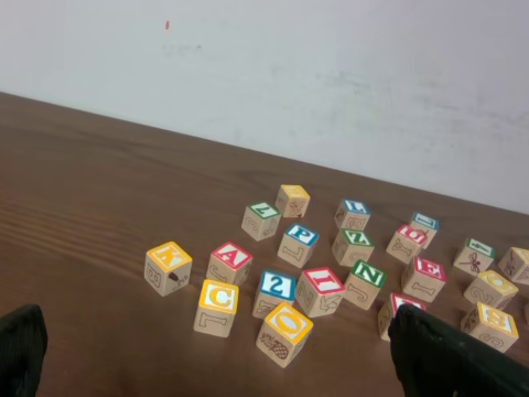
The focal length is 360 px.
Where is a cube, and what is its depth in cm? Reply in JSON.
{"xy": [287, 325], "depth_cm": 27.1}
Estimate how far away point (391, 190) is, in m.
0.580
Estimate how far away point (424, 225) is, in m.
0.440
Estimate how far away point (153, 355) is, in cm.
26.3
